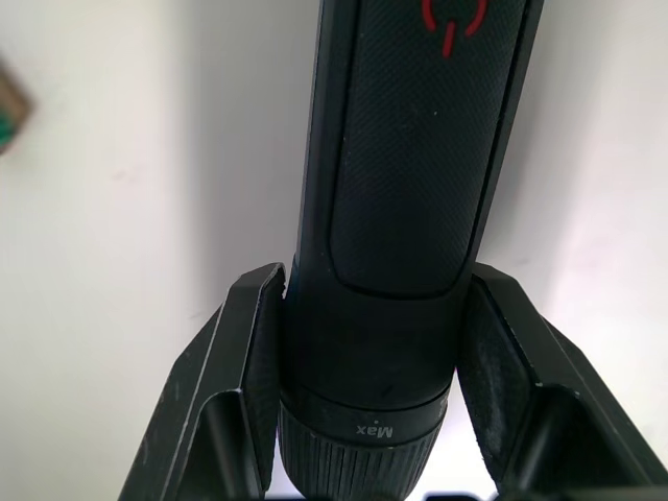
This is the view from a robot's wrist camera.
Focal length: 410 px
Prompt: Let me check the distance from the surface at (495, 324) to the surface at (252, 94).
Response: Approx. 2.9 inches.

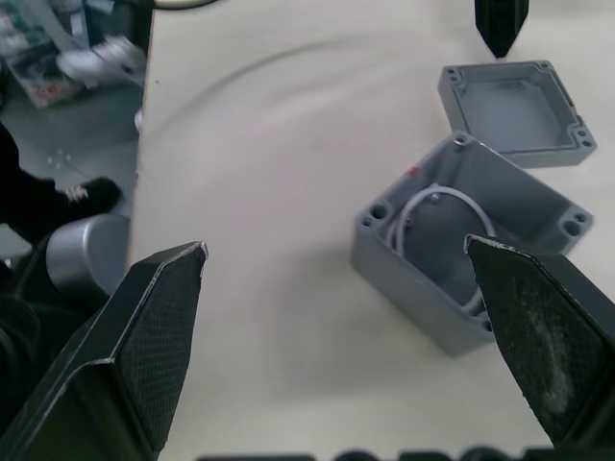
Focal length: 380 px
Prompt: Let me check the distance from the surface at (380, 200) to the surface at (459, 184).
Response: Approx. 2.3 inches.

